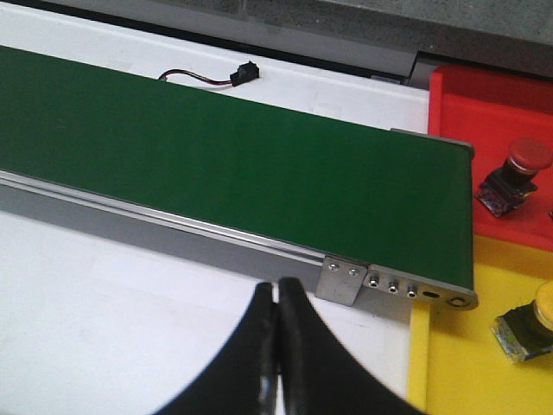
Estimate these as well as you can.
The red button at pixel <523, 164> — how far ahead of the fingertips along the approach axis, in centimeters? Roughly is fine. About 26 cm along the axis.
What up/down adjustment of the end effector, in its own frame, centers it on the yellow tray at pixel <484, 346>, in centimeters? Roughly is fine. It's 17 cm down in the gripper's frame.
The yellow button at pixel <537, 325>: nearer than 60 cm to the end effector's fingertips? Yes
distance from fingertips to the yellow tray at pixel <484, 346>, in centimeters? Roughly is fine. roughly 30 cm
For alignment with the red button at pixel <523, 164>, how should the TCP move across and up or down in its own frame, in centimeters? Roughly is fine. Move the gripper 22 cm to the right and 3 cm down.
